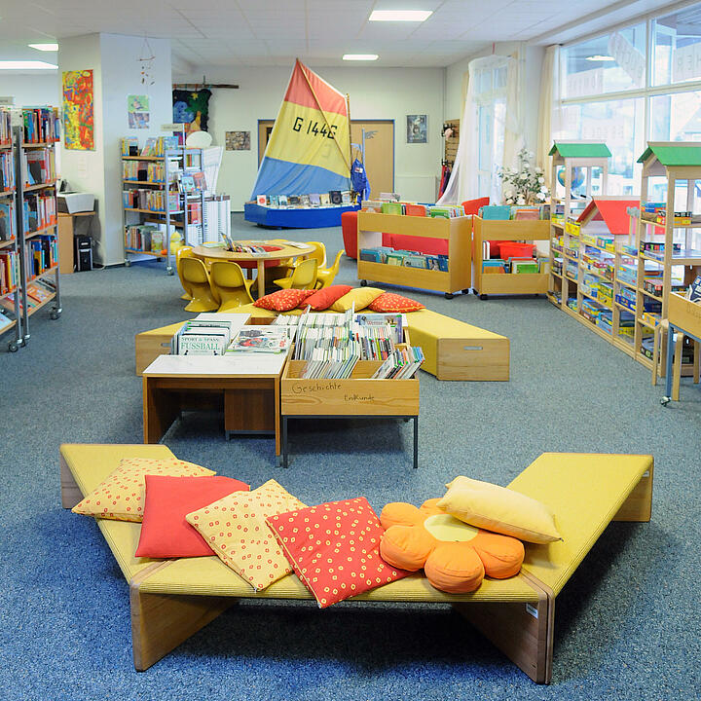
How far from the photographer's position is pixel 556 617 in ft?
9.48

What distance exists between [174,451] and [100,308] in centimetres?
417

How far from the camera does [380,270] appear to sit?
9297 mm

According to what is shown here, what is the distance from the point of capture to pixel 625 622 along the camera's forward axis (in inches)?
113

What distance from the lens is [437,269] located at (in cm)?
884

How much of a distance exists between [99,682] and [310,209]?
41.7 ft

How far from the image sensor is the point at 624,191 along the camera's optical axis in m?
9.30

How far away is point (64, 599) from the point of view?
301 cm

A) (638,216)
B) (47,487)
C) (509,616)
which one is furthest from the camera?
(638,216)

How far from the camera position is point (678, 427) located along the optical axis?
4762 mm

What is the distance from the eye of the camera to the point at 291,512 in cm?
278

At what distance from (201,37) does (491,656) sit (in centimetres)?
1034

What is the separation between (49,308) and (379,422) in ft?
14.8

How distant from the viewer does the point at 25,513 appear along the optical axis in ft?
12.1

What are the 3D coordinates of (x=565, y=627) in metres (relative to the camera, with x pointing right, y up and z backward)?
(0.72, -0.92, -2.83)

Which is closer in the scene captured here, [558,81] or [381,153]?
[558,81]

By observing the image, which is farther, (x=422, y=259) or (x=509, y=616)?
(x=422, y=259)

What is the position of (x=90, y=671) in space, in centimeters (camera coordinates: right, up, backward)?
(-80, -98, -261)

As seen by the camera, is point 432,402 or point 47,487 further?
point 432,402

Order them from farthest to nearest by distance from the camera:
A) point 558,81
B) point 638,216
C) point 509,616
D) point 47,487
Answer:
point 558,81
point 638,216
point 47,487
point 509,616

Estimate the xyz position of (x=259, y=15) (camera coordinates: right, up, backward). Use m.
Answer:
(-0.99, 3.65, -9.23)

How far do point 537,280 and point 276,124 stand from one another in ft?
17.7

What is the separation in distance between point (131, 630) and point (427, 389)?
10.6 feet
